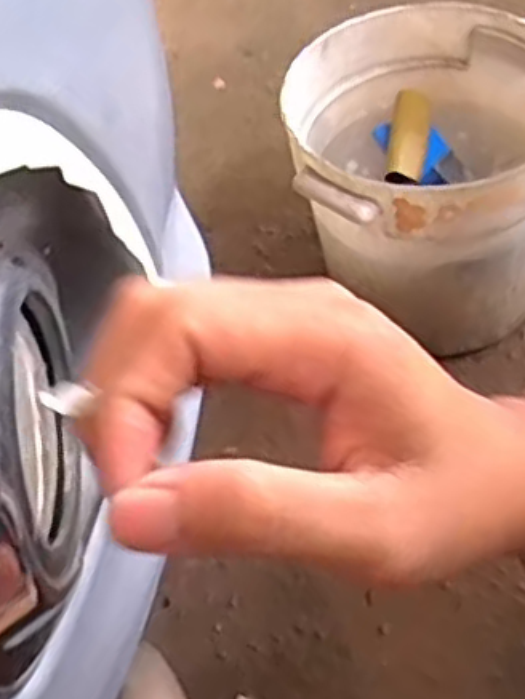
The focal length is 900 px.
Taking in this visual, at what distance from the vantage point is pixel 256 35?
145.8 cm

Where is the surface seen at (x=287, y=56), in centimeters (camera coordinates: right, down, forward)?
(3.9, -47.9, 143.2)

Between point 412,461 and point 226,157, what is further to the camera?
point 226,157

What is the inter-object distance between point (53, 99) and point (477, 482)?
18.7cm

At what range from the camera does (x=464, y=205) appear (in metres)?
0.818

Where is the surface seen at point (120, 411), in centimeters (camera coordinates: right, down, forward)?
(-3.3, 1.4, 22.4)

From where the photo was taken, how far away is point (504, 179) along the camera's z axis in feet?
2.610

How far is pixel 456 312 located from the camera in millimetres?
1006

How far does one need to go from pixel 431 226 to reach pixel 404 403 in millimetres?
644

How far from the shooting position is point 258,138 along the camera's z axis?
127.8 centimetres

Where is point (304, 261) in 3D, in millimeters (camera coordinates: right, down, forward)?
(58, -121, 1208)

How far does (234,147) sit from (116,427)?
1.109m

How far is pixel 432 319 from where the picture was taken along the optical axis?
1025 millimetres

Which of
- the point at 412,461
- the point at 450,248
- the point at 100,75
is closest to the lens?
the point at 412,461

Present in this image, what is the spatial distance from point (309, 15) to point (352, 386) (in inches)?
55.04

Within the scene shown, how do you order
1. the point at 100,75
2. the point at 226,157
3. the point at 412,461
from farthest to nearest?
the point at 226,157, the point at 100,75, the point at 412,461

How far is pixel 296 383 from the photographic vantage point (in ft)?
0.757

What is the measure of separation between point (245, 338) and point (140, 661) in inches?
3.42

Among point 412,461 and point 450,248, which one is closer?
point 412,461

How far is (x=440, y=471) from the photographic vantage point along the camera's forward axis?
23.5cm

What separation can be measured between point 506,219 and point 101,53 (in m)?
0.591

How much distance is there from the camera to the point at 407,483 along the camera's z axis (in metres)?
0.230
